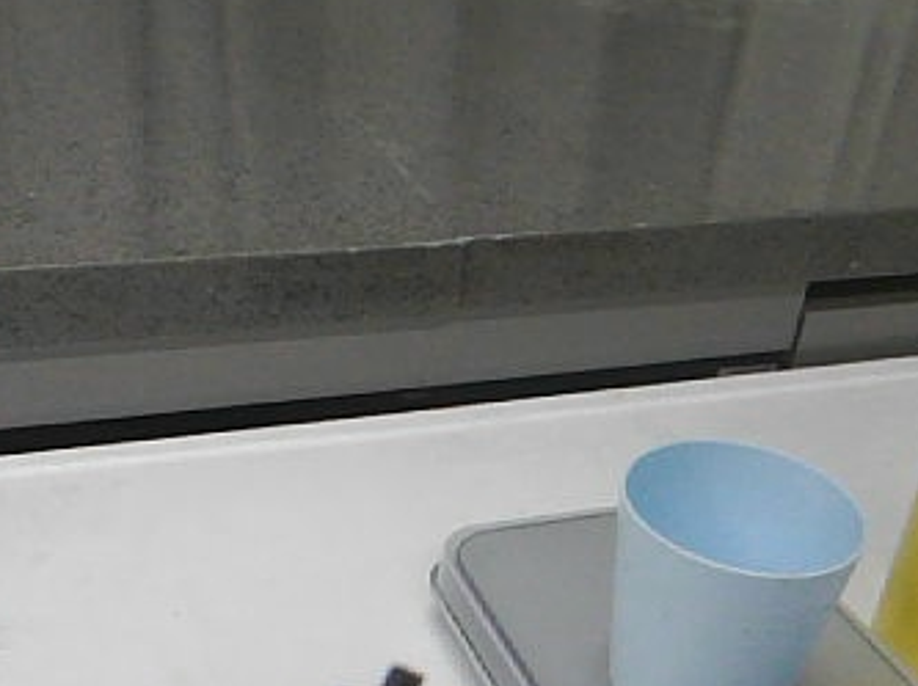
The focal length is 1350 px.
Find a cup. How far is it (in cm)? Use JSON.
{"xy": [734, 533], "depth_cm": 46.5}
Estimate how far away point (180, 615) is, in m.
0.552
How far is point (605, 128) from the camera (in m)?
0.814
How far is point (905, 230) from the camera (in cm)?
73.6
